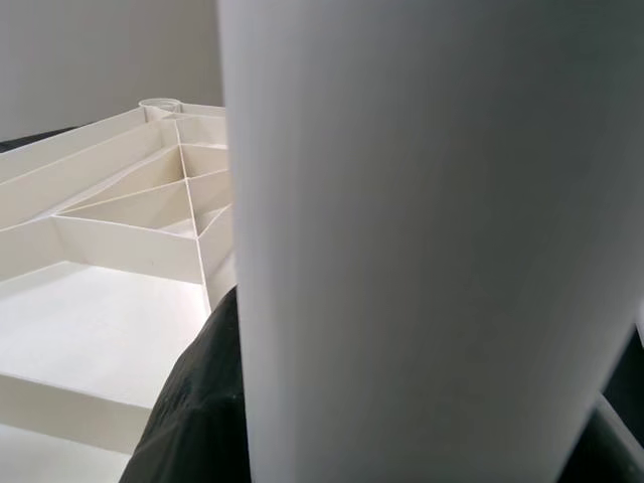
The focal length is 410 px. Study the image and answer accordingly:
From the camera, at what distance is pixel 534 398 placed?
61 millimetres

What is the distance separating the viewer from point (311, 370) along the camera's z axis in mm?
60

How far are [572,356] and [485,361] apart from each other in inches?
0.55

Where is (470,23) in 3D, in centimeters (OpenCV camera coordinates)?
(1.5, -2.2, 4.2)

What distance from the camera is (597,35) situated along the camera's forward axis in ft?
0.14

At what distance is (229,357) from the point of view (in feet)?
0.22

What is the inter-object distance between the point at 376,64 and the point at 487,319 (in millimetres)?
36

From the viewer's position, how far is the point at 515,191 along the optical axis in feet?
0.16

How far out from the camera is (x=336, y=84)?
0.05m

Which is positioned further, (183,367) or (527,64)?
(183,367)

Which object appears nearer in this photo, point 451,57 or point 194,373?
point 451,57

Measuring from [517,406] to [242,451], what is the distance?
0.140 feet

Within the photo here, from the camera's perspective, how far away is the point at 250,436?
67mm

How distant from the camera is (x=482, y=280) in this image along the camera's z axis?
2.10 inches

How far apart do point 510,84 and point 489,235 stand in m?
0.02

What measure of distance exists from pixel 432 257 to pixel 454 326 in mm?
11

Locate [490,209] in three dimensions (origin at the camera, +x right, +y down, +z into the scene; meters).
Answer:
(0.021, -0.003, 0.050)

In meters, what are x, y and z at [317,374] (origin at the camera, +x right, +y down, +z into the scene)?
(-0.001, 0.021, 0.061)

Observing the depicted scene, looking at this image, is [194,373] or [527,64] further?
[194,373]

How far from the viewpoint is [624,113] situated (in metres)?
0.04
